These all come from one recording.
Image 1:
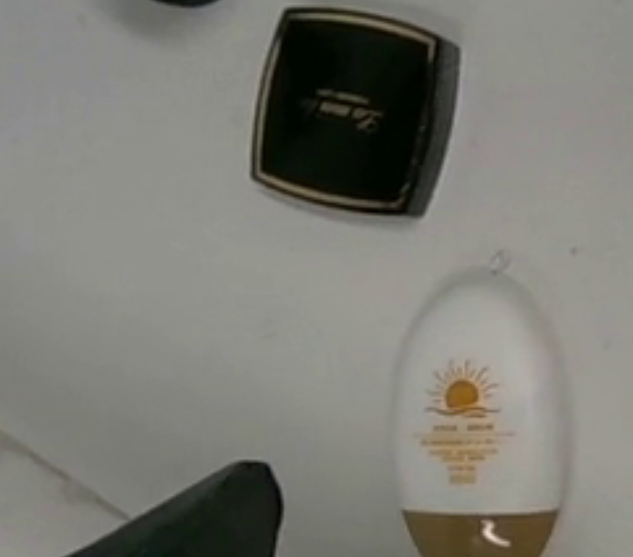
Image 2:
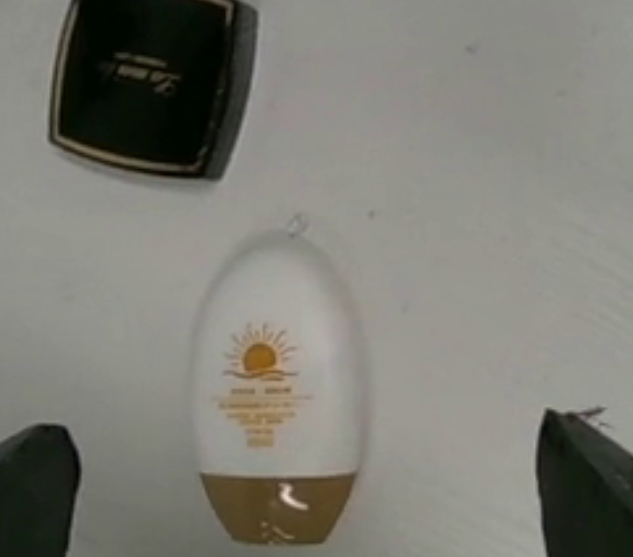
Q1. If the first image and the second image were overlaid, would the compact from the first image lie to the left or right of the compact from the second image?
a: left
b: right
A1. b

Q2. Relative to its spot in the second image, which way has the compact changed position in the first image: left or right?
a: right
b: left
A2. a

